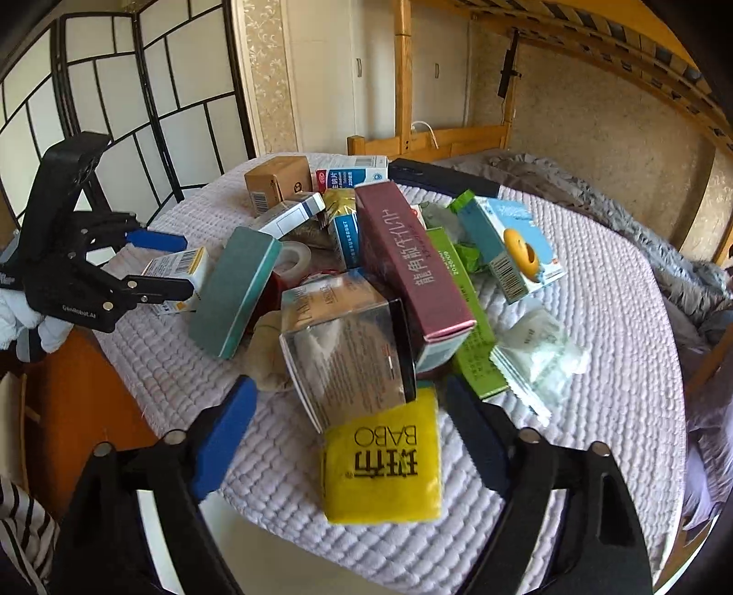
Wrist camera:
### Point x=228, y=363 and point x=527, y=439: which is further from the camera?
Point x=228, y=363

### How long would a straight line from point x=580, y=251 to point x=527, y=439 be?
Approximately 11.9in

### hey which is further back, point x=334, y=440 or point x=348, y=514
Point x=334, y=440

